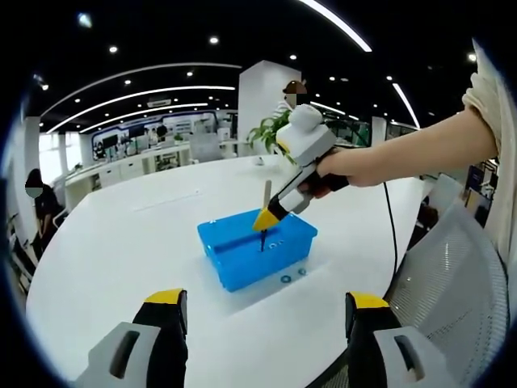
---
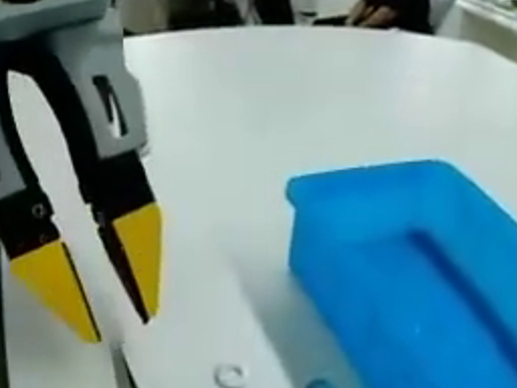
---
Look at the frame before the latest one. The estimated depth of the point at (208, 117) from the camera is 418 cm.
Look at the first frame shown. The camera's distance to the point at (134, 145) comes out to 339 cm.
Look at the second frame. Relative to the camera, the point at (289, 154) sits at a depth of 36 cm.
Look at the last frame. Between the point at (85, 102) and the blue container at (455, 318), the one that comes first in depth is the point at (85, 102).
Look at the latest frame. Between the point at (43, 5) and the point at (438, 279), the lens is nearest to the point at (43, 5).
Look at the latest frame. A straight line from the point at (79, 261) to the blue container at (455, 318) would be 22 cm long.
